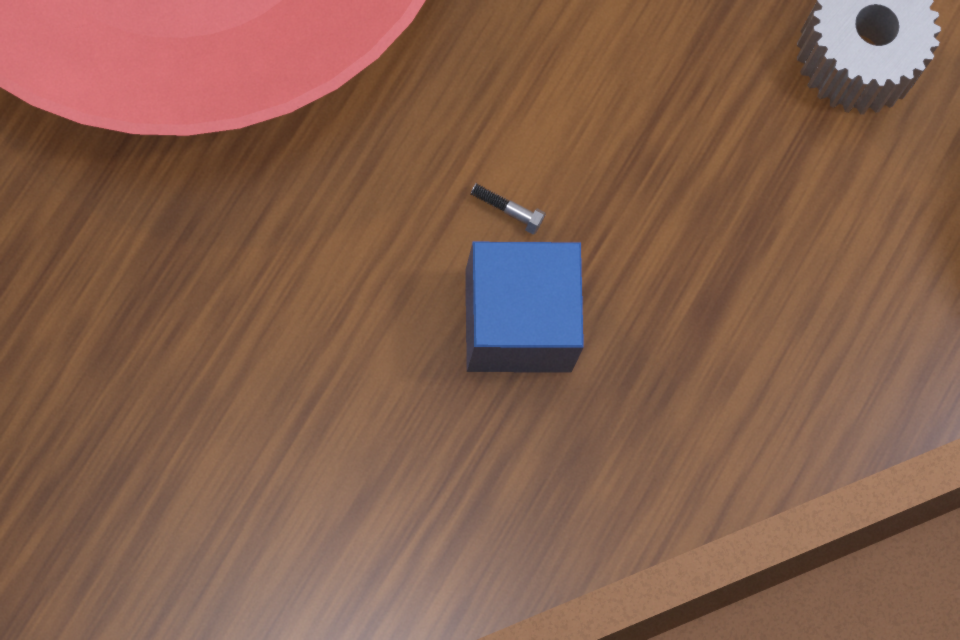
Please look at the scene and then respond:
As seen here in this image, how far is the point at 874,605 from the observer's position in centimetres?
63.3

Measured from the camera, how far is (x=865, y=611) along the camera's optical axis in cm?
63.3

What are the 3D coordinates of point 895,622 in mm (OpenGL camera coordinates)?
(109, -80, -633)

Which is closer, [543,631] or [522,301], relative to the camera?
[543,631]

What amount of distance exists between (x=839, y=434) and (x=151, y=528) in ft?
0.607

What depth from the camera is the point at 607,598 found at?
55.6cm

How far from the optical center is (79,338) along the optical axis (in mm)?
638

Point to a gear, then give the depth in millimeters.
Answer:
[862,62], 651 millimeters

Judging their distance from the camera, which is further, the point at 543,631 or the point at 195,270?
the point at 195,270

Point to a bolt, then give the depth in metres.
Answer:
[511, 208], 0.652 metres

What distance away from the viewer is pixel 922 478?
569 mm

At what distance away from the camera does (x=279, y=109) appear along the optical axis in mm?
634

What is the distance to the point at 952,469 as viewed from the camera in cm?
57.0

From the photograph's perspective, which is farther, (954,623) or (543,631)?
(954,623)

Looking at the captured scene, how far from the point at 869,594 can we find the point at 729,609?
38mm

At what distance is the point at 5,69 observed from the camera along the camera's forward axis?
633 millimetres

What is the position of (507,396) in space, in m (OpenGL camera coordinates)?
(0.007, -0.020, -0.643)

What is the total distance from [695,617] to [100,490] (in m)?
0.158

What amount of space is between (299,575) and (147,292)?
0.086 m
